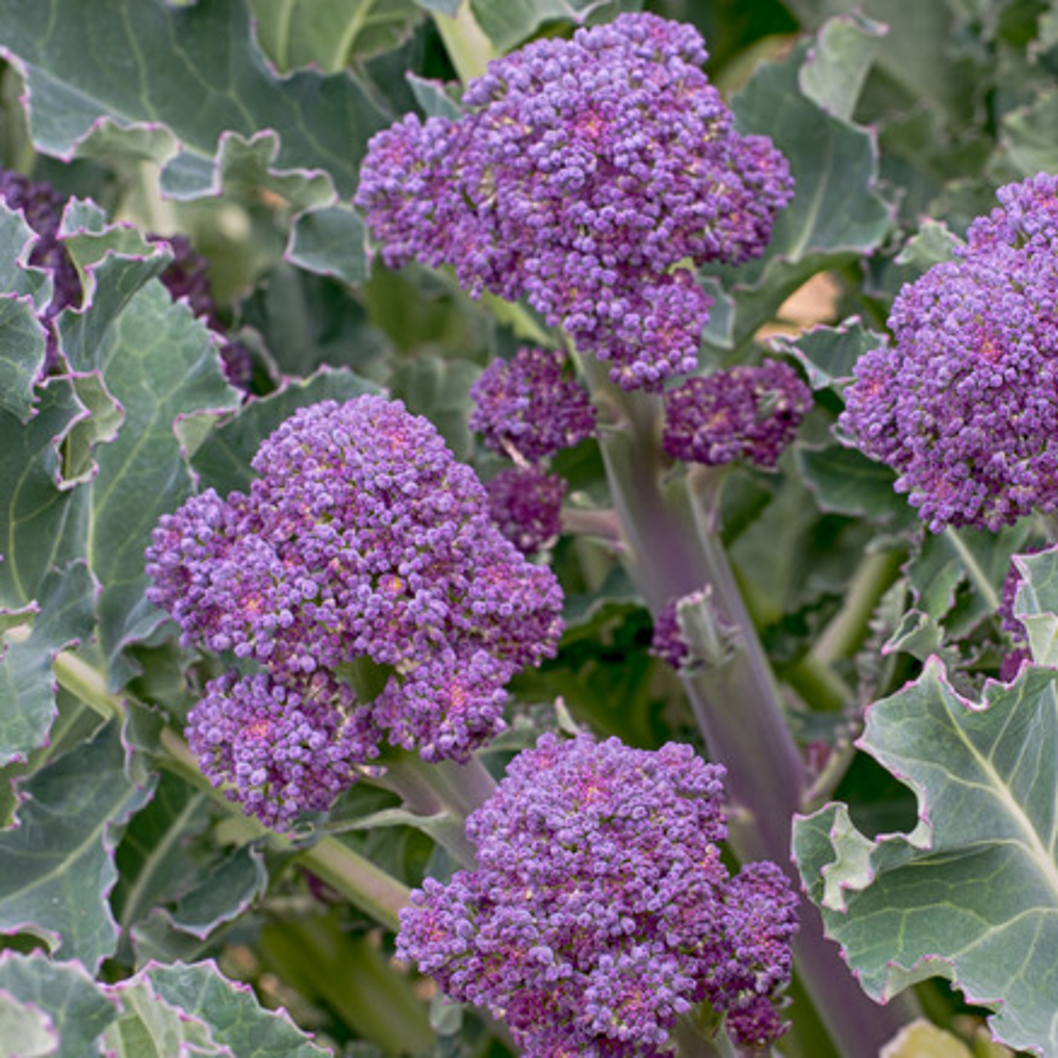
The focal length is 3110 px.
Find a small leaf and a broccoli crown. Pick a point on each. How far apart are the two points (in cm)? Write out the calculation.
Small leaf: at (37, 861), depth ~ 55.1 cm
Broccoli crown: at (585, 189), depth ~ 53.3 cm
Offset in the image plane ~ 15.3 cm
Depth offset = 55.1 - 53.3 = 1.8 cm
Straight-line distance = sqrt(offset in the image plane**2 + depth offset**2) = sqrt(15.3**2 + 1.8**2) = 15.4 cm
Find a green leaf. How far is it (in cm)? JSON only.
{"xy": [820, 194], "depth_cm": 60.6}
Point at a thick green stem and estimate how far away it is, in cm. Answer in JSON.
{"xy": [189, 771], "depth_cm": 55.9}
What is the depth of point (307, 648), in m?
0.507
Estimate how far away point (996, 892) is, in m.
0.505
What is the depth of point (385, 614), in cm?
50.8
